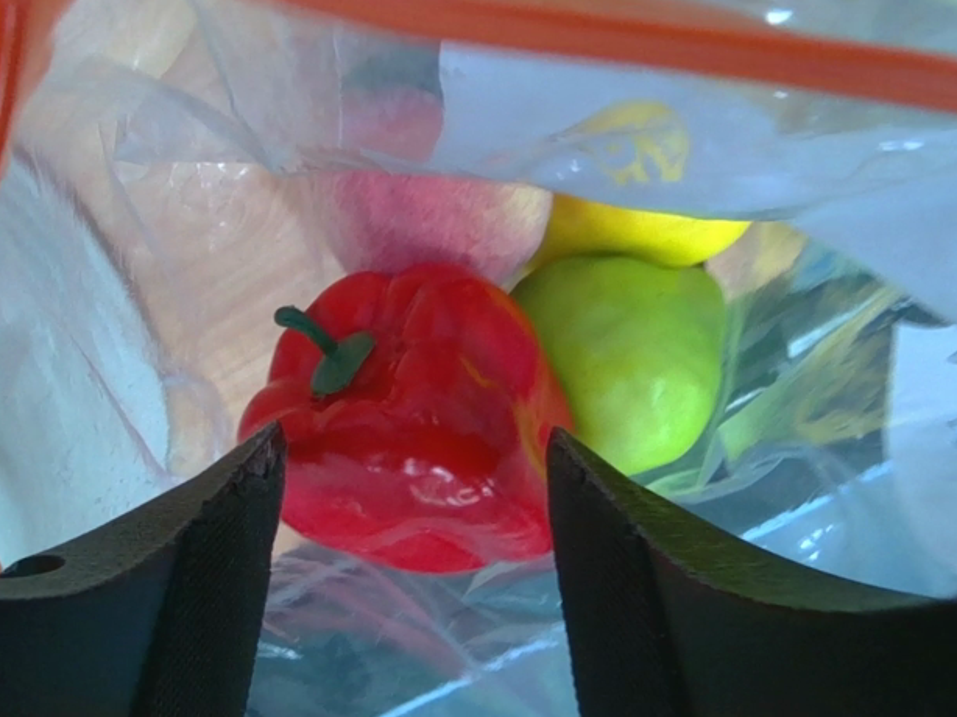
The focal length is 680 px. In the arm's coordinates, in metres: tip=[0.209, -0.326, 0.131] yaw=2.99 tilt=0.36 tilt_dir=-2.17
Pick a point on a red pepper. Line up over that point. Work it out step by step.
Red pepper: pixel (412, 393)
Where the gripper would land: (415, 435)
Error right in the image: about 0.000 m
Error up in the image: about 0.009 m
Image right, in the arm's axes = (cos(yaw), sin(yaw)) = (cos(2.99), sin(2.99)) = (-0.989, 0.151)
Image up, in the arm's axes = (-sin(yaw), cos(yaw)) = (-0.151, -0.989)
Move = error right * image right + error up * image up = 0.000 * (-0.989, 0.151) + 0.009 * (-0.151, -0.989) = (-0.001, -0.009) m
Target = tip + move = (0.209, -0.326) + (-0.001, -0.009) = (0.208, -0.335) m
Length of the move = sqrt((-0.001)^2 + (-0.009)^2) = 0.009 m
Lined up already (within 0.02 m)? 0.009 < 0.02, so yes
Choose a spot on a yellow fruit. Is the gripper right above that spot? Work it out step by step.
Yellow fruit: pixel (638, 229)
Where the gripper would land: (415, 435)
Error right in the image: about 0.081 m
Error up in the image: about 0.016 m
Image right, in the arm's axes = (cos(yaw), sin(yaw)) = (cos(2.99), sin(2.99)) = (-0.989, 0.151)
Image up, in the arm's axes = (-sin(yaw), cos(yaw)) = (-0.151, -0.989)
Move = error right * image right + error up * image up = 0.081 * (-0.989, 0.151) + 0.016 * (-0.151, -0.989) = (-0.083, -0.004) m
Target = tip + move = (0.209, -0.326) + (-0.083, -0.004) = (0.126, -0.330) m
Length of the move = sqrt((-0.083)^2 + (-0.004)^2) = 0.083 m
Lined up (within 0.02 m)? 0.083 >= 0.02, so no
